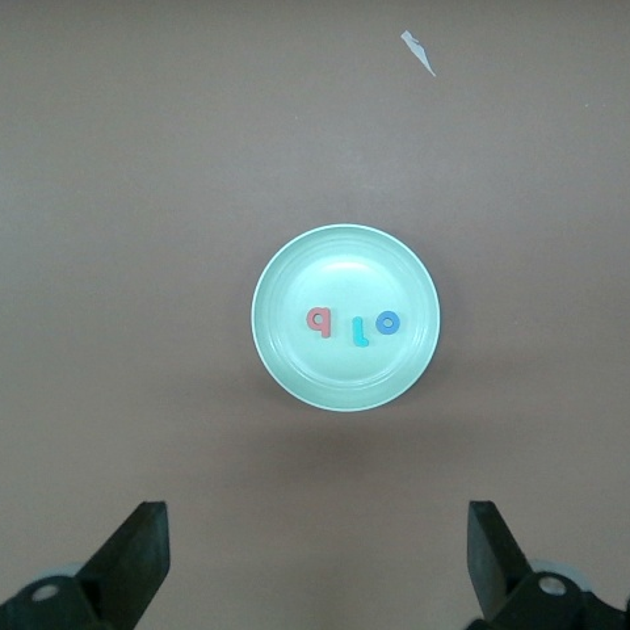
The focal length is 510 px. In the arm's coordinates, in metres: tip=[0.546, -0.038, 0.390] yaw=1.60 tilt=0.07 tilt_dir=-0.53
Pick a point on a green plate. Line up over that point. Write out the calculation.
Green plate: pixel (345, 314)
Going straight down, the gripper lands at: (355, 326)
Error right in the image ≈ -0.011 m
Error up in the image ≈ 0.012 m
Image right, in the arm's axes = (cos(yaw), sin(yaw)) = (cos(1.60), sin(1.60)) = (-0.029, 1.000)
Image up, in the arm's axes = (-sin(yaw), cos(yaw)) = (-1.000, -0.029)
Move = error right × image right + error up × image up = -0.011 × (-0.029, 1.000) + 0.012 × (-1.000, -0.029) = (-0.012, -0.011) m
Target = tip + move = (0.546, -0.038) + (-0.012, -0.011) = (0.534, -0.049) m
Distance to move = √((-0.012)² + (-0.011)²) = 0.016 m
Lined up already (within 0.02 m)? 0.016 < 0.02, so yes
